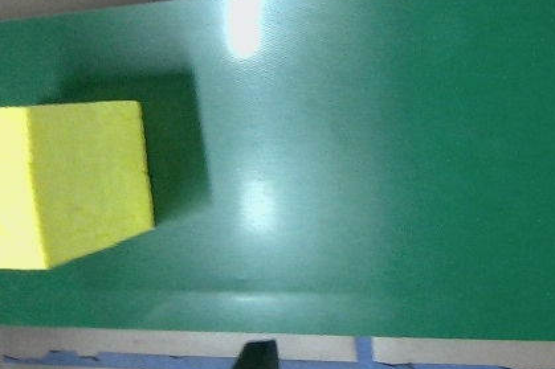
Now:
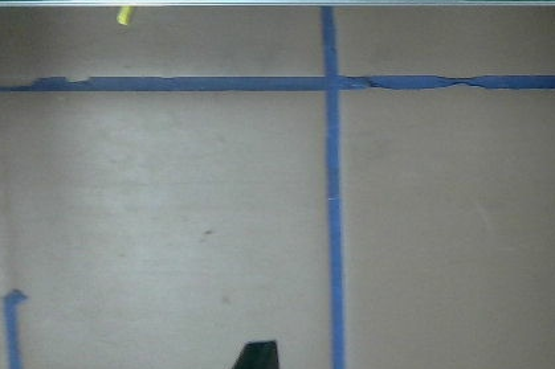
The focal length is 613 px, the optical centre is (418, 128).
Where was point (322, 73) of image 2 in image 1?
[353, 358]
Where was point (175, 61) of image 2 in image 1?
[184, 337]
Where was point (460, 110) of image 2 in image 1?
out of view
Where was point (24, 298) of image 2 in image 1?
out of view
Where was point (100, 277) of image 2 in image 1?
out of view
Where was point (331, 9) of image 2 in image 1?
hidden
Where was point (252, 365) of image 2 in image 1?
on the gripper
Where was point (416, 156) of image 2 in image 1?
out of view
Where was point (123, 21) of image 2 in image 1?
hidden
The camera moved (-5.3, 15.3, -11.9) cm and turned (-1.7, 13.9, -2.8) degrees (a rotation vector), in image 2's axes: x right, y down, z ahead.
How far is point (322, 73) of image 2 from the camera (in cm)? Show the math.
Same point in image 1: (353, 358)
Lens distortion: small
Corrected for the turn = (353, 358) rotated by (1.7, -13.9, 2.8) degrees = (185, 343)
Shift in y = 343 - 73 = 270 px
Pixels from centre = 343 - 128 = 215 px
Depth = (focal length * move down - pixels from centre * move ahead) / shift = (613 * 15.3 - 215 * (-11.9)) / 270 = (9378.9 - (-2558.5)) / 270 = 11937.4 / 270 = 44.2 cm
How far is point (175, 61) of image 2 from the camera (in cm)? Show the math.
Same point in image 1: (184, 337)
Lens distortion: small
Corrected for the turn = (184, 337) rotated by (1.7, -13.9, 2.8) degrees = (-16, 327)
Shift in y = 327 - 61 = 266 px
Pixels from centre = 327 - 128 = 199 px
Depth = (focal length * move down - pixels from centre * move ahead) / shift = (613 * 15.3 - 199 * (-11.9)) / 266 = (9378.9 - (-2368.1)) / 266 = 11747 / 266 = 44.2 cm
